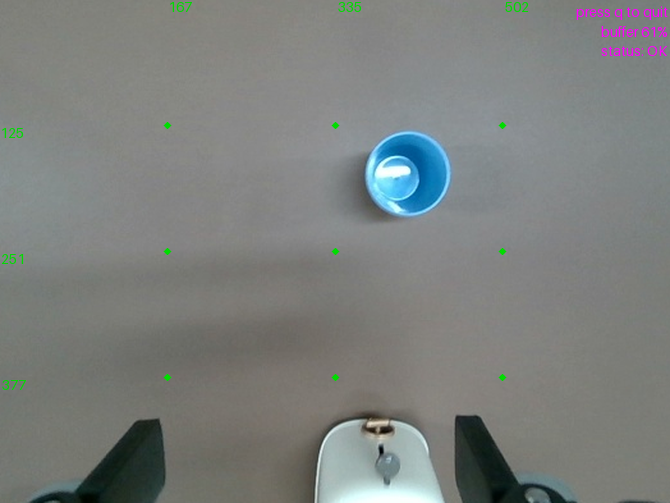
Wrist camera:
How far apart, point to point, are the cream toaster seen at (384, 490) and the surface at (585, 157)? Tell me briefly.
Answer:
About 43.7 cm apart.
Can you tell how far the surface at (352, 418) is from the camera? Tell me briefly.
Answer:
Around 62.2 cm.
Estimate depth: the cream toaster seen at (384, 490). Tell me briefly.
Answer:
Roughly 47.8 cm.
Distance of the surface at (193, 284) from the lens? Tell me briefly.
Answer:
60.6 cm, roughly.
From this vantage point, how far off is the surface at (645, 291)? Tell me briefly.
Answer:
59.6 cm or so.
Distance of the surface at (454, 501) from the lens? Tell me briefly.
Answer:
63.4 cm or so.
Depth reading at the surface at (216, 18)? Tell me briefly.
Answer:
It's roughly 56.9 cm from the lens.
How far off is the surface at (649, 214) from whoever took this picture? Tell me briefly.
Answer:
The depth is 58.5 cm.
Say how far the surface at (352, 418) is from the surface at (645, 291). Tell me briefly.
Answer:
Straight line: 39.3 cm.
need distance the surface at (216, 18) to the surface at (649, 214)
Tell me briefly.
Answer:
Close to 56.2 cm.
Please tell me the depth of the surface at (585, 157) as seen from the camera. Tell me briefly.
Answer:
About 57.8 cm from the camera.
